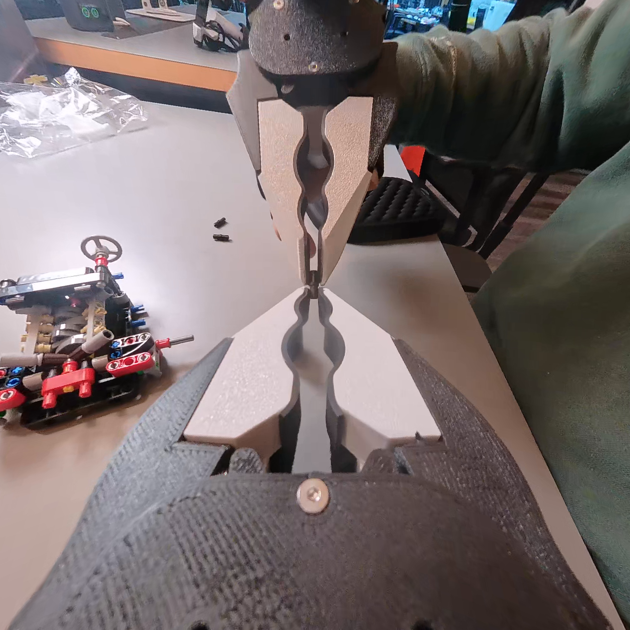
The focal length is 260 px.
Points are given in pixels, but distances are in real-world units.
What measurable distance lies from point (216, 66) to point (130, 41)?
215 mm

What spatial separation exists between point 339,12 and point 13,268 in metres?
0.307

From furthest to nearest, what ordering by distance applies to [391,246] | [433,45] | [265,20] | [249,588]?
[391,246], [433,45], [265,20], [249,588]

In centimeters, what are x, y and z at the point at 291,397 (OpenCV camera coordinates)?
(-0.7, 2.3, 7.4)

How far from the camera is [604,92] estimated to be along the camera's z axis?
0.220 m

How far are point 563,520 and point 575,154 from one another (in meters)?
0.323

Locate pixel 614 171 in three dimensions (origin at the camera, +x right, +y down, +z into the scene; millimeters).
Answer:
(230, -110, 202)

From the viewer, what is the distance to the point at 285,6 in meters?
0.142

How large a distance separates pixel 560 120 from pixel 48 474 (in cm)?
48.5

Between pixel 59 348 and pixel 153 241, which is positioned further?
pixel 153 241

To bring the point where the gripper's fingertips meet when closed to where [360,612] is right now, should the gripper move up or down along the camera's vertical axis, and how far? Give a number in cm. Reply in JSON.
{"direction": "down", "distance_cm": 5.7}

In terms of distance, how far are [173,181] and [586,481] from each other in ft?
1.574

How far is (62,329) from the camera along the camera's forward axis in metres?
0.162

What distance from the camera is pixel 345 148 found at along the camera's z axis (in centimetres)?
14.1

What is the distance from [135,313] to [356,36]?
234 millimetres

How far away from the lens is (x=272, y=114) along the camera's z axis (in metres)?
0.145

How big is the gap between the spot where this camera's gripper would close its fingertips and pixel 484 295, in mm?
217

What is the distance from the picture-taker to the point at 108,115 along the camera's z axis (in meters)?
0.401

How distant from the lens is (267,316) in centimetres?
10.8

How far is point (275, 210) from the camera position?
5.72 inches

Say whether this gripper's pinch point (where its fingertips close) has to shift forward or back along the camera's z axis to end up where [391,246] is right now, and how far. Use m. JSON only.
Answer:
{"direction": "forward", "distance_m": 0.164}

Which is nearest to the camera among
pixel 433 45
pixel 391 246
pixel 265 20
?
pixel 265 20

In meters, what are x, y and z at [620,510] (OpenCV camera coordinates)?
(0.163, 0.104, 0.141)

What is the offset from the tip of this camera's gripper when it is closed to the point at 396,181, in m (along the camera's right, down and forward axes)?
(0.118, -0.179, 0.230)

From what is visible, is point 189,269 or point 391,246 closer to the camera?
point 189,269

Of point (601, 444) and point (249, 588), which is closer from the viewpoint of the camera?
point (249, 588)

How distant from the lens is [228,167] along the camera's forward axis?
39.0 cm
